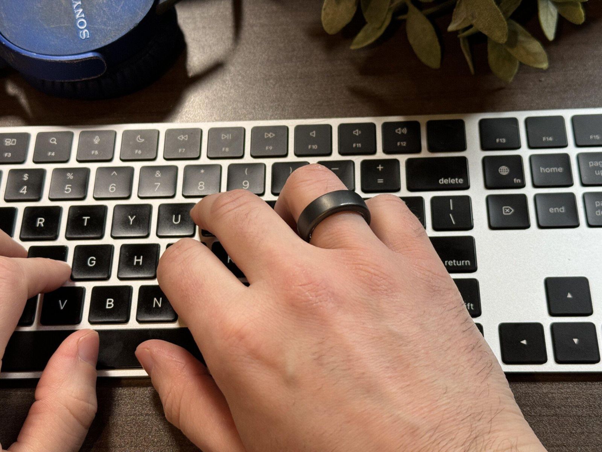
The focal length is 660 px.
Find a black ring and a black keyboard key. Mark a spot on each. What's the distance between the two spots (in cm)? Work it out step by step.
Black ring: pixel (329, 209), depth ≈ 24.1 cm
Black keyboard key: pixel (132, 339), depth ≈ 25.9 cm
Gap in the image plane ≈ 9.1 cm
Depth gap = 25.9 - 24.1 = 1.8 cm
Distance = √(gap in the image plane² + depth gap²) = √(9.1² + 1.8²) = 9.3 cm
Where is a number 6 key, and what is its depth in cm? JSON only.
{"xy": [113, 182], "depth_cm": 27.6}
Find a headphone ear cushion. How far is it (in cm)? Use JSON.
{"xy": [128, 69], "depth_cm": 28.5}
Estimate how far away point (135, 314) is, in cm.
26.1
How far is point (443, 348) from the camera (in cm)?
23.1
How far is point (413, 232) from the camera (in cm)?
25.2
